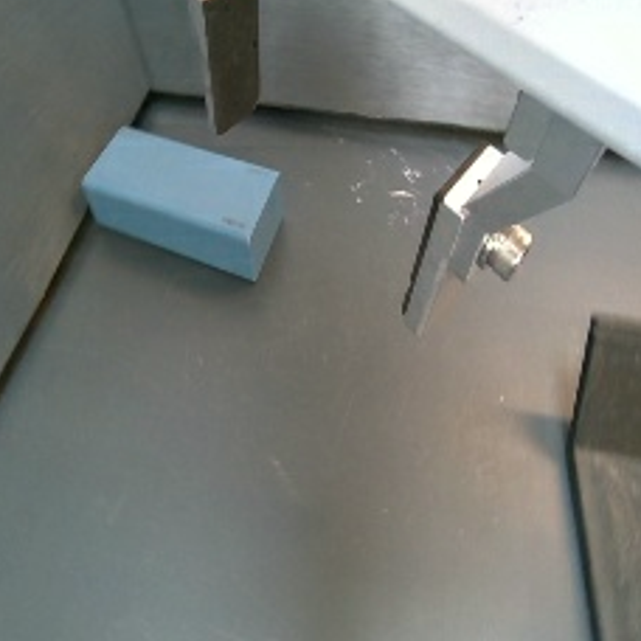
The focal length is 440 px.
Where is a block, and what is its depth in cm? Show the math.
Location: (215, 209)
Edge pixels: (93, 169), (277, 230)
Size in pixels = √((277 - 93)² + (230 - 169)²) = 194 px
Physical size ≈ 10.4 cm
Distance from the camera = focal length × physical size / size in pixels = 440 × 10.4 / 194 = 23.6 cm
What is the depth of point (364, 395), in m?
0.198
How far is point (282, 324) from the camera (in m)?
0.218
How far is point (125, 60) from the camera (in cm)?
29.3
